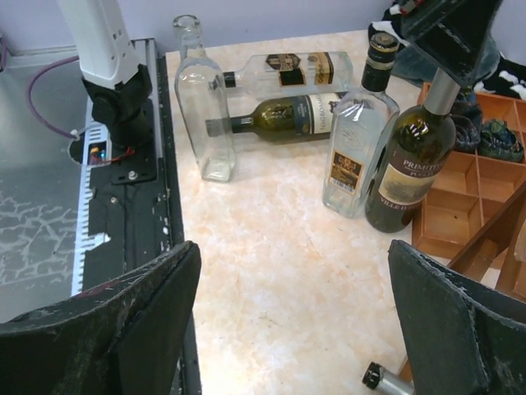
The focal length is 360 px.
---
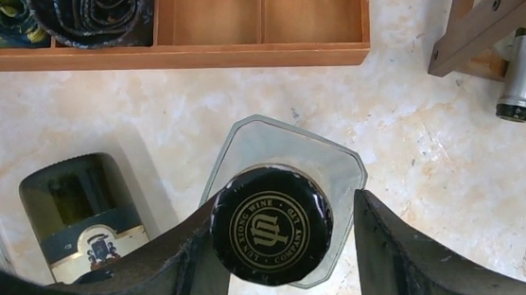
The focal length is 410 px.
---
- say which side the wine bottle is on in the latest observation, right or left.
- left
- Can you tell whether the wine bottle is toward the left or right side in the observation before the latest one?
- right
